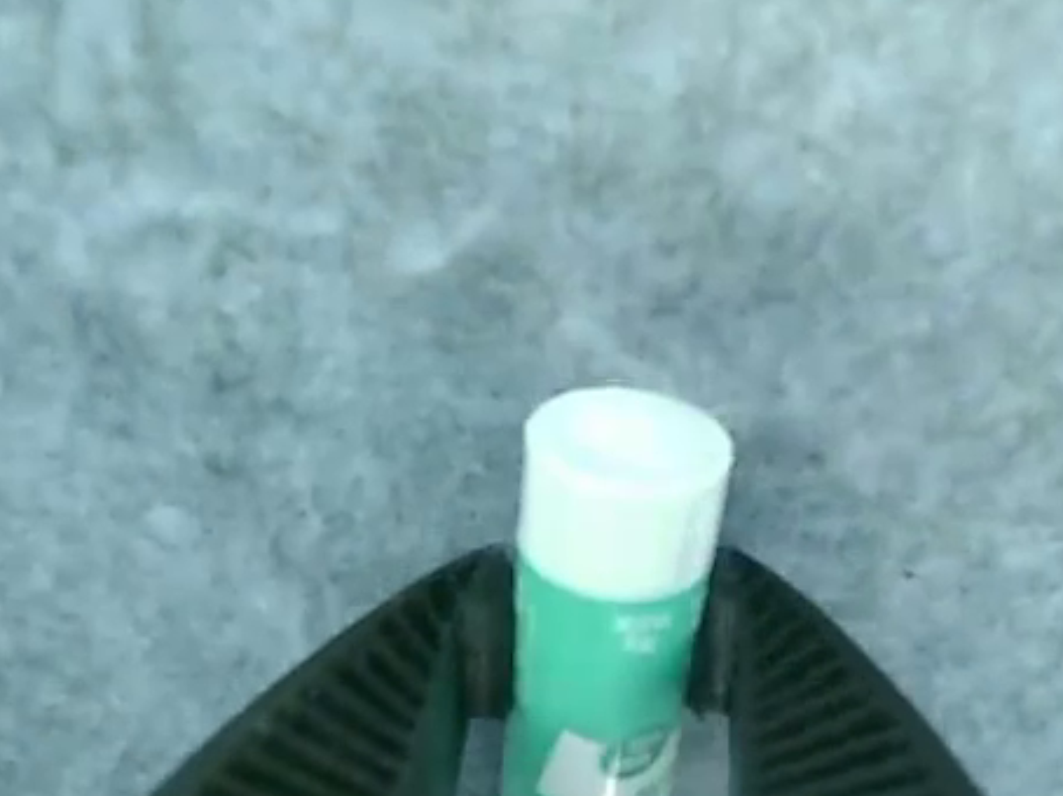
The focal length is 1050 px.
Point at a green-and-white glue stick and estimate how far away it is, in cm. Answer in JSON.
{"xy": [621, 499], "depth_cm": 9.4}
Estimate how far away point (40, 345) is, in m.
0.107
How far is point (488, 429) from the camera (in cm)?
11.1
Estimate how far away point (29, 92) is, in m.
0.096
